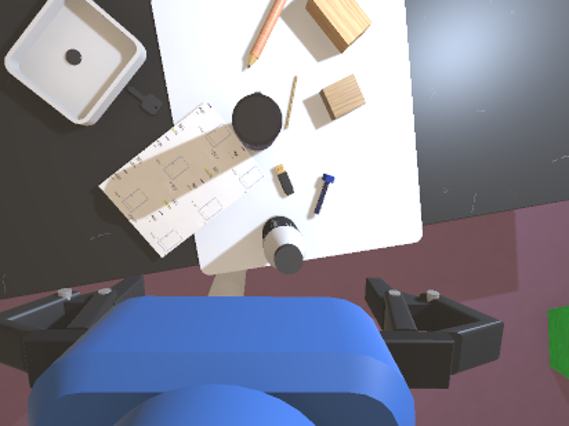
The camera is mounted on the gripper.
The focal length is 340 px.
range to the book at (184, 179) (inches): 18.8
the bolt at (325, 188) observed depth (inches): 19.4
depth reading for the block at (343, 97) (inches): 18.2
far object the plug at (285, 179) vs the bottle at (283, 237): plug
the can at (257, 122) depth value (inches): 13.9
